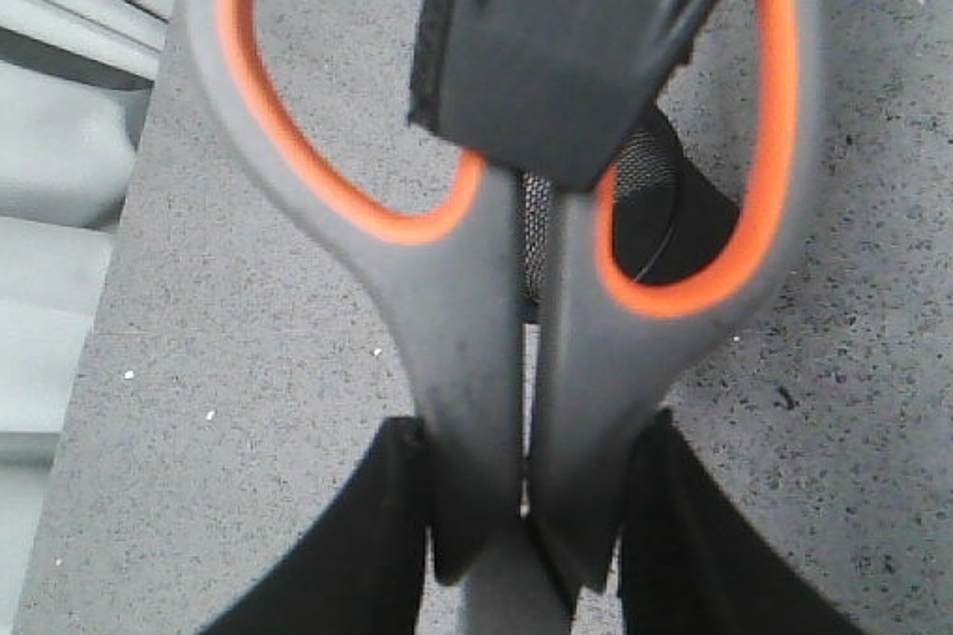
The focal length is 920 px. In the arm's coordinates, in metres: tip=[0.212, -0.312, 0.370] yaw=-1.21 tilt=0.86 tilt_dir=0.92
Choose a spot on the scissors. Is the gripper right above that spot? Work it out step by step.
Scissors: pixel (521, 527)
Going straight down, the gripper lands at: (530, 491)
Offset right in the picture: about 0.003 m
Offset up in the picture: about -0.004 m
Picture right, in the arm's axes = (cos(yaw), sin(yaw)) = (cos(-1.21), sin(-1.21)) = (0.353, -0.936)
Picture up, in the arm's axes = (-sin(yaw), cos(yaw)) = (0.936, 0.353)
Move = offset right * picture right + offset up * picture up = 0.003 * (0.353, -0.936) + (-0.004) * (0.936, 0.353) = (-0.003, -0.004) m
Goal = tip + move = (0.212, -0.312) + (-0.003, -0.004) = (0.209, -0.316) m
Length of the move = sqrt((-0.003)^2 + (-0.004)^2) = 0.005 m
Lined up (within 0.02 m)? 0.005 < 0.02, so yes
